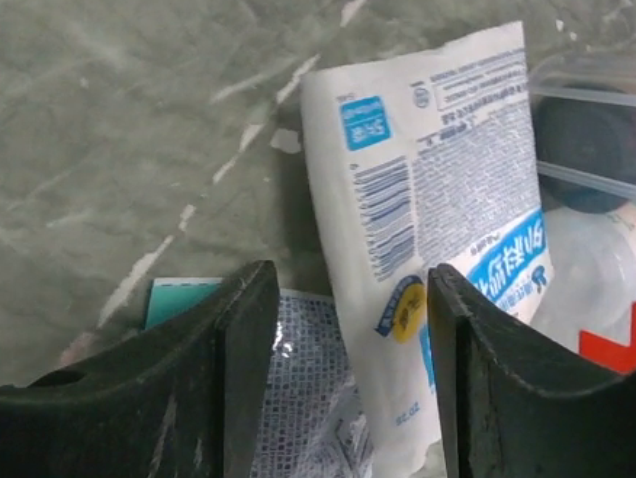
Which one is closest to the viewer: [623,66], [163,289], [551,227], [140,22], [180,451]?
[180,451]

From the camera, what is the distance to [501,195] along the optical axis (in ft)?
0.56

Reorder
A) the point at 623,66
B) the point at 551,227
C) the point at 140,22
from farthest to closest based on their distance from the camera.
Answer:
the point at 551,227 → the point at 623,66 → the point at 140,22

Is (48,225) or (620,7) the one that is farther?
(620,7)

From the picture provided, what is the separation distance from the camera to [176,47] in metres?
0.12

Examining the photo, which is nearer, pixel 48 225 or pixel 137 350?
pixel 137 350

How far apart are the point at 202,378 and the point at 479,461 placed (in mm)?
43

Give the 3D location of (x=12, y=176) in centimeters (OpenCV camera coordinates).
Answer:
(-5.9, -1.2, 11.5)

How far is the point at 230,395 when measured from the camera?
107 millimetres

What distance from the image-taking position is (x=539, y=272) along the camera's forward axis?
0.19 meters

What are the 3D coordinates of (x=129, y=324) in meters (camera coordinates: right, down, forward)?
(-0.043, 0.020, 0.138)

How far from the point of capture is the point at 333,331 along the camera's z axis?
0.16m

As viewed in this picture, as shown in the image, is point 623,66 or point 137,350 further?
point 623,66

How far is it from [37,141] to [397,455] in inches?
4.54

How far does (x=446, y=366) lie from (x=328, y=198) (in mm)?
46

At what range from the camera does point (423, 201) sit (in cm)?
14.7

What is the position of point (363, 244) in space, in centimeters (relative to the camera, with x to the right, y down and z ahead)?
(1.1, 0.1, 13.6)

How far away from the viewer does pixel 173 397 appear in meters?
0.08

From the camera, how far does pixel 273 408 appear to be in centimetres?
15.2

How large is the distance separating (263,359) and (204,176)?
0.149 feet

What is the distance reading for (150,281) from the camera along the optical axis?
0.14m

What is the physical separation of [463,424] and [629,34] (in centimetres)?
20.9

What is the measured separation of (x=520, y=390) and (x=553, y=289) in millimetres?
160
